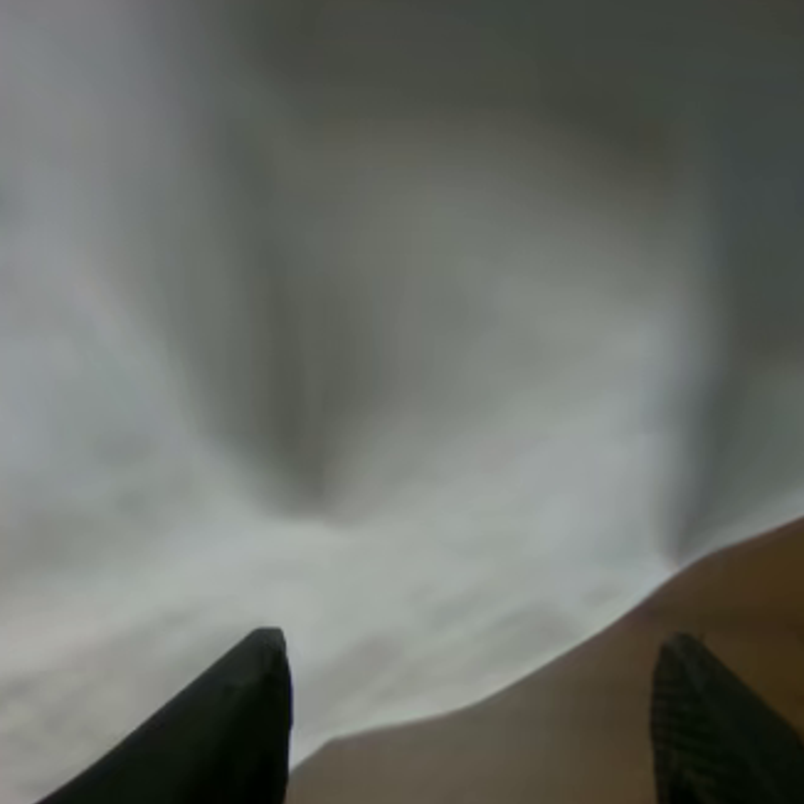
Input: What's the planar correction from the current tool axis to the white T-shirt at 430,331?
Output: left: 0.2 inches, then up: 1.6 inches
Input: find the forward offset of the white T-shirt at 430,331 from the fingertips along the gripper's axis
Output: 0.6 inches
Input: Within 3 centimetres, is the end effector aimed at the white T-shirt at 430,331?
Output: no
